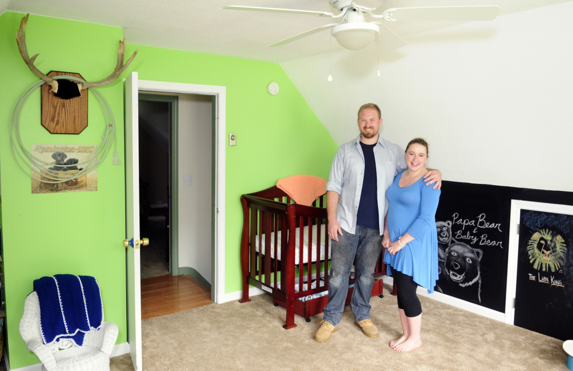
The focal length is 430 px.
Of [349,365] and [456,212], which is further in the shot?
[456,212]

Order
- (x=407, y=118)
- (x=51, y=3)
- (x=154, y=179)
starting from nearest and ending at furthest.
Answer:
(x=51, y=3) < (x=407, y=118) < (x=154, y=179)

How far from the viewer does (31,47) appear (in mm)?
2371

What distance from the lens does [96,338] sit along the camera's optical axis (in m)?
2.38

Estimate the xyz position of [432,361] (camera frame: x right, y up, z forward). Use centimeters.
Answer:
(90, -108, 266)

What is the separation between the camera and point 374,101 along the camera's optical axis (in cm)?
338

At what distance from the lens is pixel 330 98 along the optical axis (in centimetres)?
376

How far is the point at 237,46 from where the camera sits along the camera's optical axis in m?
3.17

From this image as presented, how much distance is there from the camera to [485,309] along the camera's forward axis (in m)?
3.35

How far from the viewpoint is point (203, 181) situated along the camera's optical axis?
448cm

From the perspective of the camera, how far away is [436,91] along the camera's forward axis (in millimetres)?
2896

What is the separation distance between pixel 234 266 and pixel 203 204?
0.94m

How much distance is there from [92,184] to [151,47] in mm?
1184

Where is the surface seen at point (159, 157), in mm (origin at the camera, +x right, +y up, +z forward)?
(-2267, 503, 7766)

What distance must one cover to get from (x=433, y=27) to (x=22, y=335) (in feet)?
9.10

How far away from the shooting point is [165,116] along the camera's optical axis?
5.01 metres

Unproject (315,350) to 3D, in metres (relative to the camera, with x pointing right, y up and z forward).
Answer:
(0.19, -1.07, 2.80)

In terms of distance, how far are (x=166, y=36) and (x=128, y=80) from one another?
0.57 meters

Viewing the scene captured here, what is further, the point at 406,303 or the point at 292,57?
the point at 292,57

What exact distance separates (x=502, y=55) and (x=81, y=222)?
2.63m

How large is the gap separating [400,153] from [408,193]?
39cm

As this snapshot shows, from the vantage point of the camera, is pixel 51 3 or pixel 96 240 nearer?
pixel 51 3

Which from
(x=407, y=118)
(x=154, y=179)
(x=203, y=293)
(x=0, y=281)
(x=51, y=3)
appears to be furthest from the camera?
(x=154, y=179)
